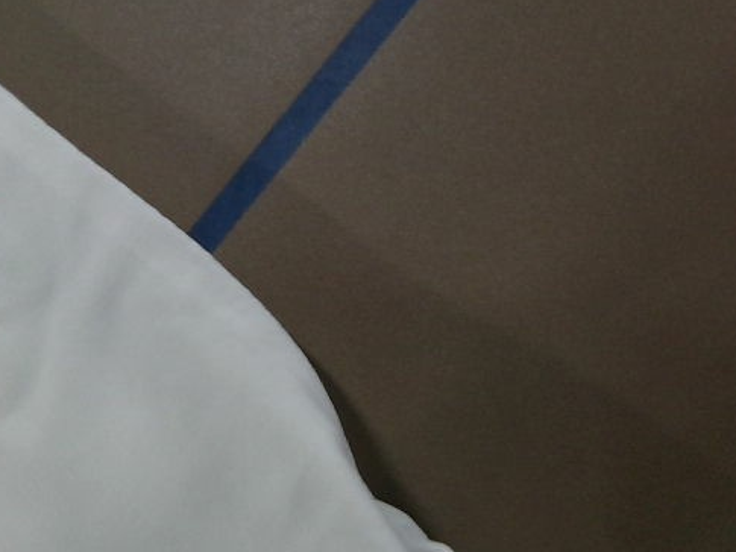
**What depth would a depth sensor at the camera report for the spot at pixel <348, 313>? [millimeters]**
188 mm

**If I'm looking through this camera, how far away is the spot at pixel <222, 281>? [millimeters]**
186 mm

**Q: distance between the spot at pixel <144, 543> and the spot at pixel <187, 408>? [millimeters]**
38 mm

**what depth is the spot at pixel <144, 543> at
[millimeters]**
186 mm

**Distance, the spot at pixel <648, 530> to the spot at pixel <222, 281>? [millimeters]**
122 mm

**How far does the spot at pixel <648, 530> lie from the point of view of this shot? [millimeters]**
165 mm

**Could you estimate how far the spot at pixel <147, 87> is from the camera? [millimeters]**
213 mm

